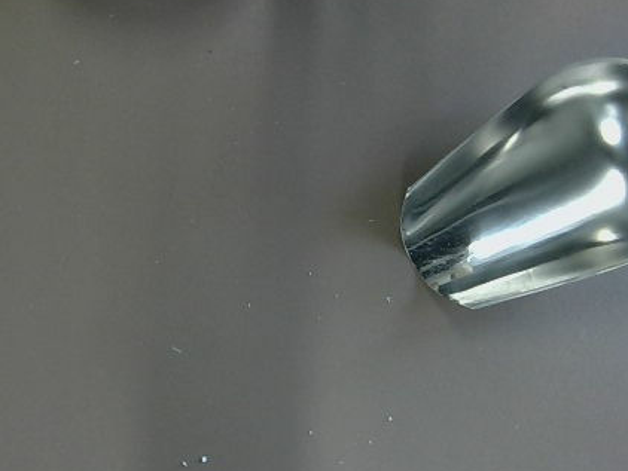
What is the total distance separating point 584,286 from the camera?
364 millimetres

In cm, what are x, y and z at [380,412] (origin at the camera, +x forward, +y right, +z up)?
(36.3, 3.5, -9.3)

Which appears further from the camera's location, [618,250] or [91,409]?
[91,409]

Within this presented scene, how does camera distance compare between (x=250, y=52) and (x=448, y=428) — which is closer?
(x=448, y=428)

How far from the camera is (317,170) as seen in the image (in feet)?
1.23

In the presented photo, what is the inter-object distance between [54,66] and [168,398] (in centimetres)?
20.1

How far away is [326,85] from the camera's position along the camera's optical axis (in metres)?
0.38

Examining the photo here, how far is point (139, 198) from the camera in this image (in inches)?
14.95

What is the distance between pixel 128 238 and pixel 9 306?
0.256 ft

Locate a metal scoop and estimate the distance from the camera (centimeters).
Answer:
(558, 182), 34.4 centimeters

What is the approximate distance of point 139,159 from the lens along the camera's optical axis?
0.38m

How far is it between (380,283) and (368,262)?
1.3 centimetres

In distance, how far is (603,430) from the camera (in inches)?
14.05

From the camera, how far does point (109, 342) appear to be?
1.226 ft

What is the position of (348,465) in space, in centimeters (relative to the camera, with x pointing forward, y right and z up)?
(36.1, 1.8, -12.1)

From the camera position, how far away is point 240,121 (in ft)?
1.25

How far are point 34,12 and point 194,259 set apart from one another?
0.17 meters
